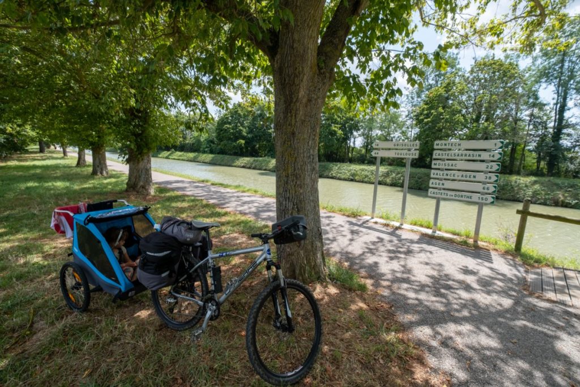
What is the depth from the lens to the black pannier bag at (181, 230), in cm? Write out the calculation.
Edges: (160, 224), (201, 236)
Actual size across the view ≈ 37.0 cm
Apparent size = √((201 - 160)² + (236 - 224)²) = 43 px
Focal length ≈ 260 px
Distance = focal length · actual size / apparent size = 260 · 37.0 / 43 = 223.7 cm
